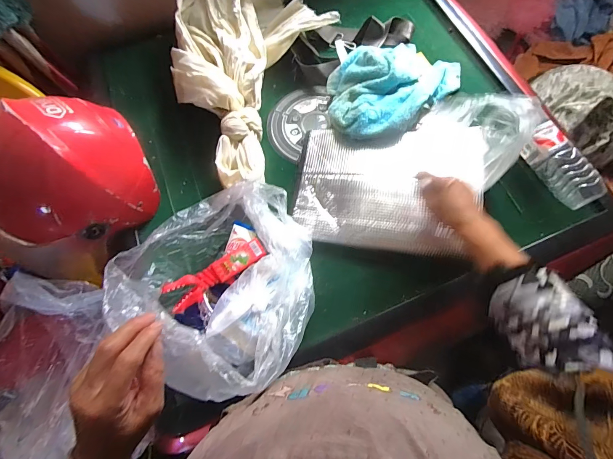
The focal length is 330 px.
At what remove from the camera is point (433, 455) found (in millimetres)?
216

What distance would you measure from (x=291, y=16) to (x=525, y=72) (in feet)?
2.678

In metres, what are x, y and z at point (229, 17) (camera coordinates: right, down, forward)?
(-0.159, -0.445, 0.669)

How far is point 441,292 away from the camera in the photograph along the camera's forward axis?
52.3 cm

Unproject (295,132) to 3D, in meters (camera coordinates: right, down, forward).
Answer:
(-0.020, -0.202, 0.669)

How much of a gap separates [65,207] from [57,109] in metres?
0.141

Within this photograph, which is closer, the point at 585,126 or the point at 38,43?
the point at 38,43

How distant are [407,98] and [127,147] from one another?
1.623 ft

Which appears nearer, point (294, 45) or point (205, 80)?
point (205, 80)

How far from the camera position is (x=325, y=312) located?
548 mm

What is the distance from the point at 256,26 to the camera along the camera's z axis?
2.196ft

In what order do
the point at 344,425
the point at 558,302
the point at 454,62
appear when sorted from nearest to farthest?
the point at 344,425, the point at 558,302, the point at 454,62

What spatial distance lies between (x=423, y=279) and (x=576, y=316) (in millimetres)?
232

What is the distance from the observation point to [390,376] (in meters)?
0.372

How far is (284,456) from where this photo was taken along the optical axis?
0.769ft

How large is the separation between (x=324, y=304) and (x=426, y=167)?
0.298 metres

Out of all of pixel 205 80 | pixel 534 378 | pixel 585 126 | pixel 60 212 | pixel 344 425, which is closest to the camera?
pixel 344 425

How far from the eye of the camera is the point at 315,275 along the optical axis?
549 millimetres

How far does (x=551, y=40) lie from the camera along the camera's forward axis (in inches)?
39.97

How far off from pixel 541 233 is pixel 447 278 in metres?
0.197

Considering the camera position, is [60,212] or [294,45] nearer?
[60,212]

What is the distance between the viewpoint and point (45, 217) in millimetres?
548

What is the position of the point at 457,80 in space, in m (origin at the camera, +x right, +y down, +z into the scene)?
(0.319, -0.316, 0.657)
